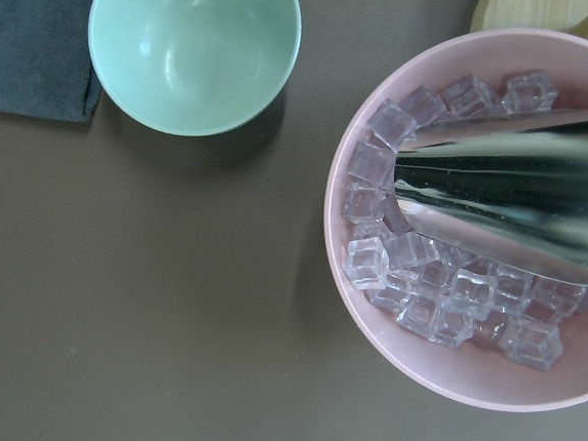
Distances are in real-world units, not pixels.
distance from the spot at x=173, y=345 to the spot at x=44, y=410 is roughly eleven centimetres
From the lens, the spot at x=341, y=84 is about thirty-five centimetres away.
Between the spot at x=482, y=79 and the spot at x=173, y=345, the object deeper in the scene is the spot at x=173, y=345.
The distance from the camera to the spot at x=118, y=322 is thirty-five centimetres.
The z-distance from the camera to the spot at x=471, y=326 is twenty-nine centimetres.
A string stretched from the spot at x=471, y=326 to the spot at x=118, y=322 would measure twenty-five centimetres.
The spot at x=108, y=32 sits thirty-three centimetres from the camera.
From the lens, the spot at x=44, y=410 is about thirty-five centimetres away.
